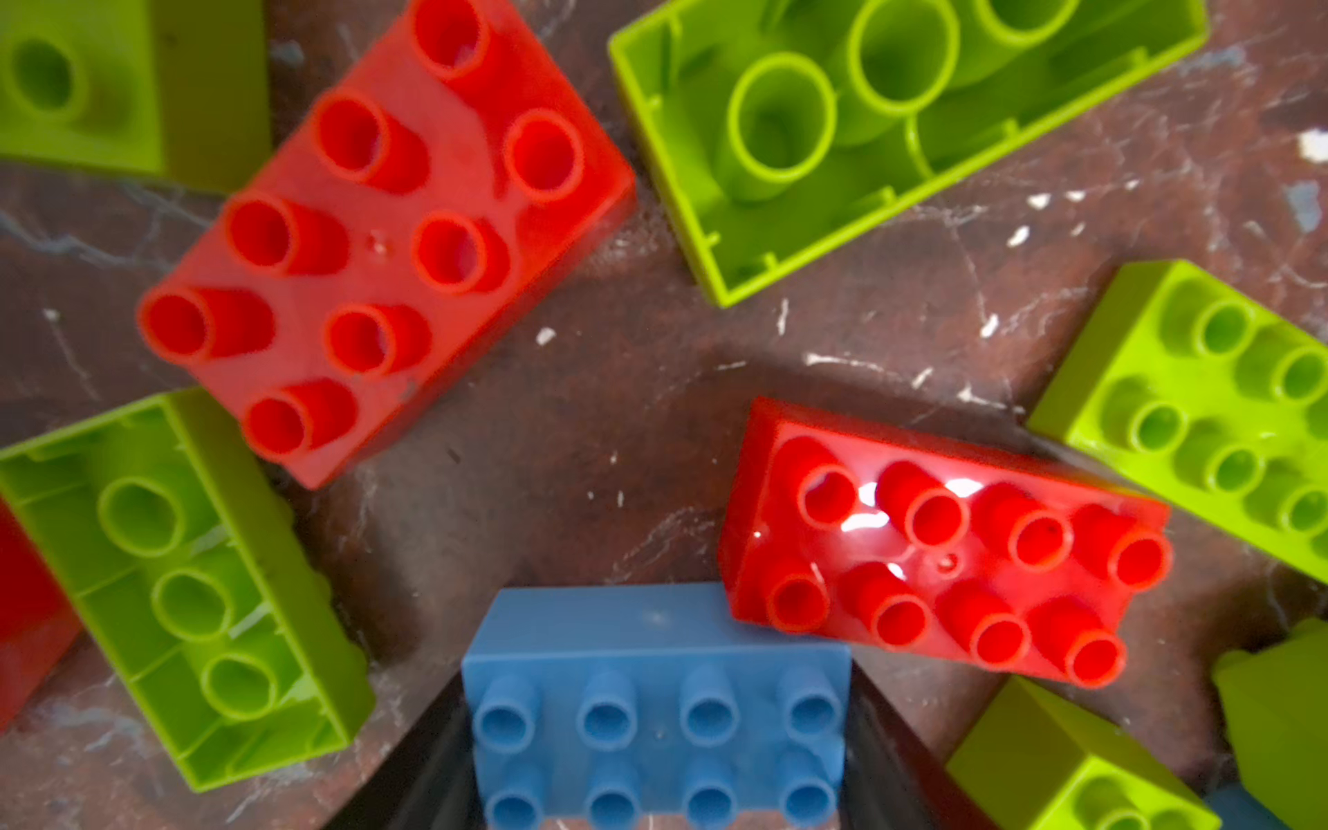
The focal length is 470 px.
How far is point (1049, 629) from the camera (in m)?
0.075
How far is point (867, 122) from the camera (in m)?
0.061
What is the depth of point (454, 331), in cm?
6.4
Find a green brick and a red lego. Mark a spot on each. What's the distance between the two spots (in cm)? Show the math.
Green brick: pixel (154, 517), depth ≈ 8.0 cm
Red lego: pixel (449, 182), depth ≈ 6.0 cm
Offset in the image plane ≈ 7.4 cm
Depth offset = 8.0 − 6.0 = 2.0 cm
Distance = √(offset in the image plane² + depth offset²) = √(7.4² + 2.0²) = 7.7 cm
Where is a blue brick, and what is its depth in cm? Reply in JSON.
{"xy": [643, 704], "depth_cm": 7.7}
